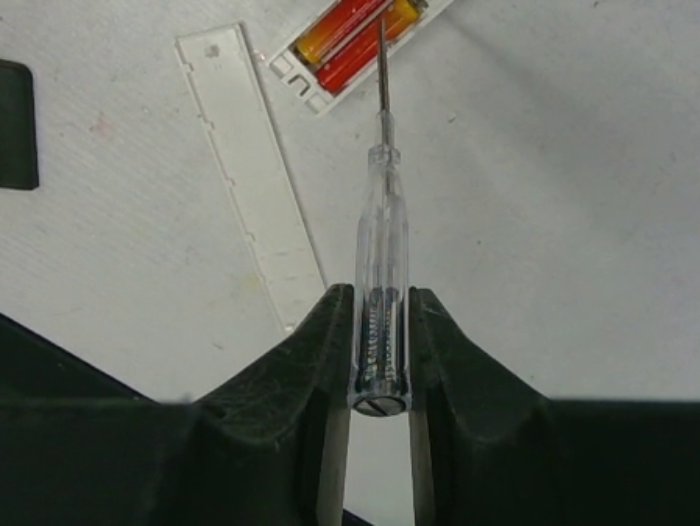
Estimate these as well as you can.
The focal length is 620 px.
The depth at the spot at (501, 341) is 0.300m.
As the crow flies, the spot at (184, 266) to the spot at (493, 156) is 0.153m.
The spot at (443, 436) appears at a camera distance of 0.063m.
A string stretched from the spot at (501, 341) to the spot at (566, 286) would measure 0.043m.
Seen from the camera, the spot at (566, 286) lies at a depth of 0.280m.
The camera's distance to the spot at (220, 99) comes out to 0.251m.
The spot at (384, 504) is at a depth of 0.371m.
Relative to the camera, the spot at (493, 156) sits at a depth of 0.251m.
